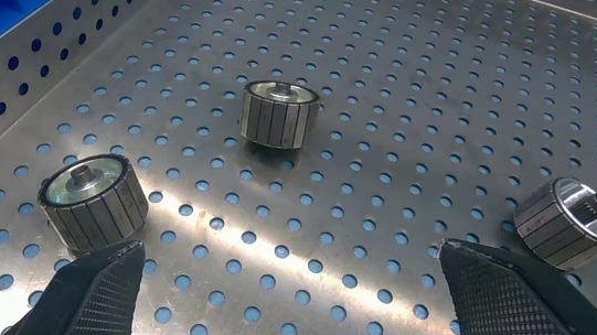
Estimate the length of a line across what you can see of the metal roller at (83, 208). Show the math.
True size ≈ 3.7 cm
Edges: (53, 224), (138, 181)
Apparent size = √((138 − 53)² + (224 − 181)²) = 95 px
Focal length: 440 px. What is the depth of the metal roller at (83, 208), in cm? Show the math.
Depth = focal length × true size ÷ apparent size = 440 × 3.7 ÷ 95 = 17.1 cm
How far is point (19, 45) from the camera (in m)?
0.205
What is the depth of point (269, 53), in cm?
28.2
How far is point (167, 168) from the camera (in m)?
0.220
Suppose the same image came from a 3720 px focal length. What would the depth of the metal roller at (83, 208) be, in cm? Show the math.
Depth = focal length × true size ÷ apparent size = 3720 × 3.7 ÷ 95 = 144.9 cm
